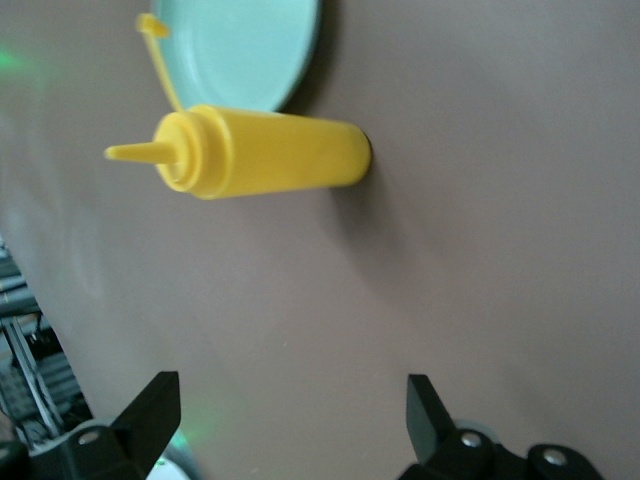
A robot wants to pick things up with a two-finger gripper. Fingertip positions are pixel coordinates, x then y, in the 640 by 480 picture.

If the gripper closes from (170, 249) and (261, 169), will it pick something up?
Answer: No

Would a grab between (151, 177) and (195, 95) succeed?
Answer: Yes

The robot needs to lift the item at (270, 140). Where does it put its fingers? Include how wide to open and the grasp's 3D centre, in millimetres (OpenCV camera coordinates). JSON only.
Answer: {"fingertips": [[148, 97], [215, 207]], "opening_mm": 70, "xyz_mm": [-67, -43, 182]}

